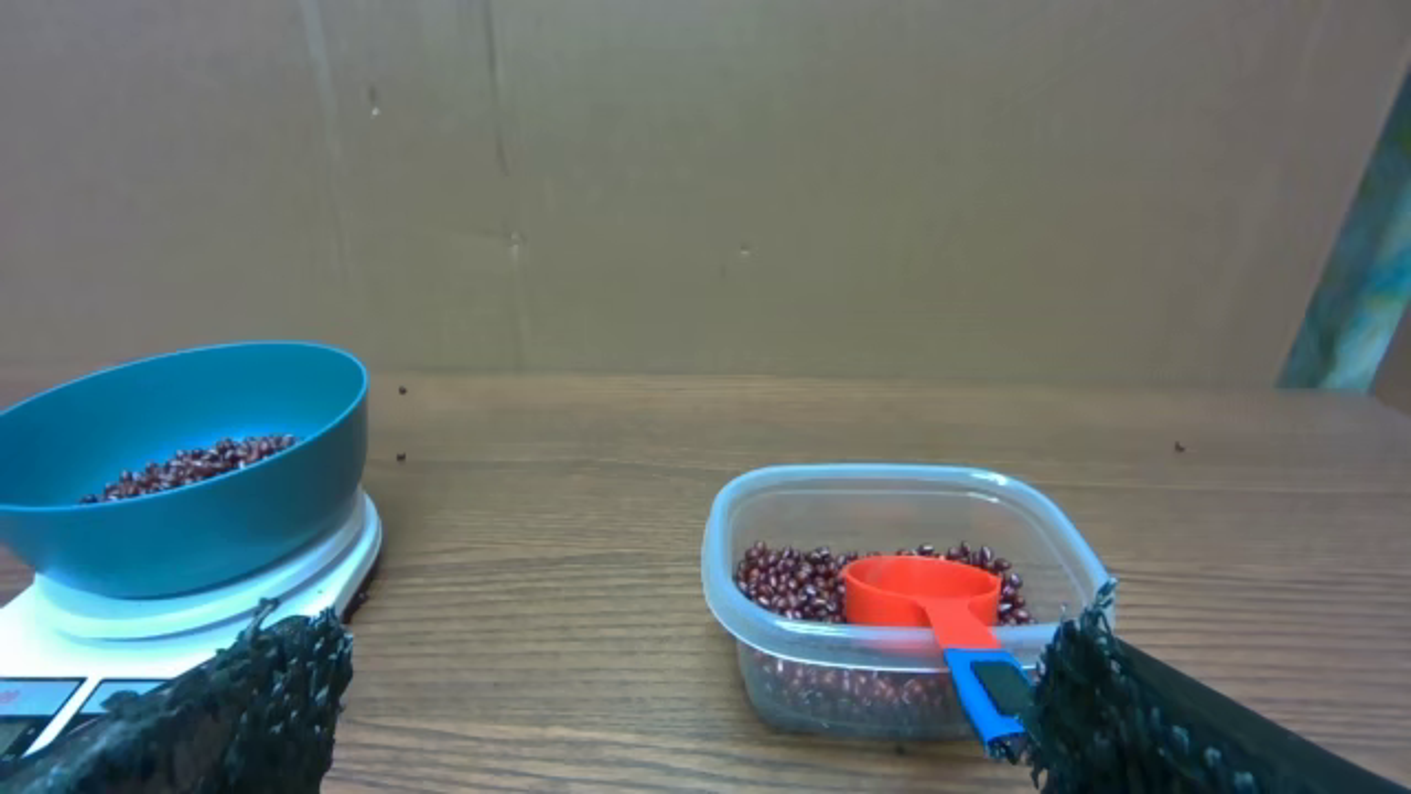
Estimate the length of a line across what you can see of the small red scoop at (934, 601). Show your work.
True size ≈ 5.8 cm
Edges: (848, 596), (997, 606)
Size in the image = sqrt((997 - 848)^2 + (606 - 596)^2) = 149 px
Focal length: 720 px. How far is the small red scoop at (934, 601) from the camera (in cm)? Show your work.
Depth = focal length * true size / size in the image = 720 * 5.8 / 149 = 28.0 cm
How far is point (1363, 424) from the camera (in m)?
0.554
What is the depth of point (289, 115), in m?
0.554
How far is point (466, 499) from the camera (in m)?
0.455
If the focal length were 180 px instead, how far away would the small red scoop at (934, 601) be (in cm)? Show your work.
Depth = focal length * true size / size in the image = 180 * 5.8 / 149 = 7.0 cm
